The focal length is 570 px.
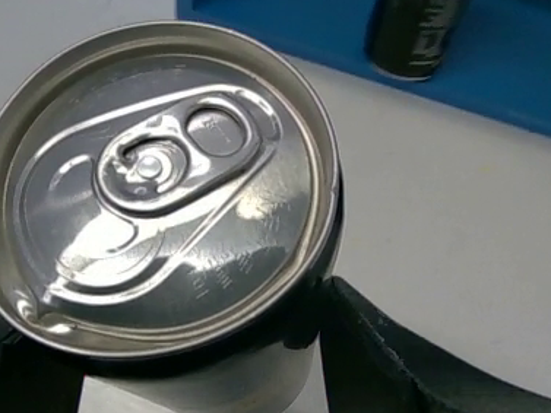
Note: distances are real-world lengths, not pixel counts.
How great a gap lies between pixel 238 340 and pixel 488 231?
0.312m

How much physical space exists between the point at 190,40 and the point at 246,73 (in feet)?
0.040

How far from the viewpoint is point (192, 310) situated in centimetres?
8.4

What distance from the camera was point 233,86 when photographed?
0.102 metres

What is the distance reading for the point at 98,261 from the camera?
0.285ft

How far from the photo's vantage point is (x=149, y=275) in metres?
0.086

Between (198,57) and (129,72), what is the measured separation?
1.3cm

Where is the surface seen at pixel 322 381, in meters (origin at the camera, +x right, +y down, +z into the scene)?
(0.024, 0.093, 0.302)

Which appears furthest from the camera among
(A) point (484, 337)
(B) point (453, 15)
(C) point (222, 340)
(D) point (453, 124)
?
(D) point (453, 124)

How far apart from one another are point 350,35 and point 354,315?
1.135 ft

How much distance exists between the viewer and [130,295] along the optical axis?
0.278 ft

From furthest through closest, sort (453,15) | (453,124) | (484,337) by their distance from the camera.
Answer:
1. (453,124)
2. (453,15)
3. (484,337)

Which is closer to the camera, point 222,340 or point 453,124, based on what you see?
point 222,340

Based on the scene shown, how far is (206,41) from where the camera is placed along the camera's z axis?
104 mm

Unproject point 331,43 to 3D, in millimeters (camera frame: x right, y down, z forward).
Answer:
(39, -117, 417)

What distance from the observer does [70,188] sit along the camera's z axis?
3.65 inches

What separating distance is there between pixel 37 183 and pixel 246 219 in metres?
0.036

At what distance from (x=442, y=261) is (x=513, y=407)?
29.2cm

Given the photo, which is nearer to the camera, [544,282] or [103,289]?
[103,289]

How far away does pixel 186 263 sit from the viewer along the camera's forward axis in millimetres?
87

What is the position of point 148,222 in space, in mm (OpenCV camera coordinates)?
(-20, 3, 90)

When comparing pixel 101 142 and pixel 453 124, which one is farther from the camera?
pixel 453 124

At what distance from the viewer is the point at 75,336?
82 mm
